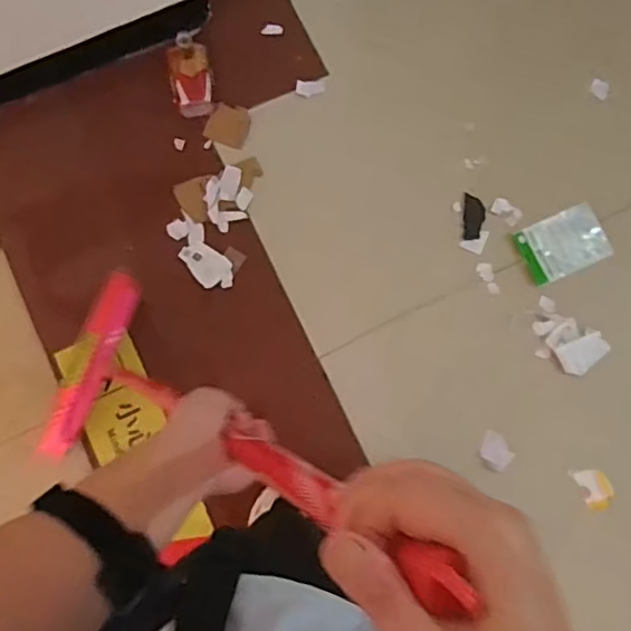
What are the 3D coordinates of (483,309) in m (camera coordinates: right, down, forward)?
(0.321, -0.013, 1.219)

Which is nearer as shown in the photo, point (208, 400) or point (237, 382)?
point (208, 400)

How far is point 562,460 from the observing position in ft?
3.879

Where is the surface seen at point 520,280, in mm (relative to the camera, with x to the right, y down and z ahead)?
(393, -69, 1213)

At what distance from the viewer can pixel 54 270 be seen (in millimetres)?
1170

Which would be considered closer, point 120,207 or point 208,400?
point 208,400

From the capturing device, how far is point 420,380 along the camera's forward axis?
1.223 meters

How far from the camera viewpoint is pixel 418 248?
1.248 m

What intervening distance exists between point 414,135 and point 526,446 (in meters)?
0.634

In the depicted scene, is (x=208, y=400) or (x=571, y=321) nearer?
(x=208, y=400)

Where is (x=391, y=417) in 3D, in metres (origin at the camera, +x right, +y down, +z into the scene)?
(0.144, 0.190, 1.209)

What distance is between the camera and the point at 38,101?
3.881ft

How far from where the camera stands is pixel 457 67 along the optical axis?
1.275 metres

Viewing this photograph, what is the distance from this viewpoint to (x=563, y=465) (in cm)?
118.1

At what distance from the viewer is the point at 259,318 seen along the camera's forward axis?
1175 millimetres

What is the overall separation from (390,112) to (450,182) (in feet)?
0.617

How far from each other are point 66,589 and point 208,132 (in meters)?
1.001

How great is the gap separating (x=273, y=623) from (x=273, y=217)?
934 millimetres

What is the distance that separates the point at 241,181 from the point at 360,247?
269 mm

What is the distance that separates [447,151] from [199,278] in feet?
1.810

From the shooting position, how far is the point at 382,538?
247mm
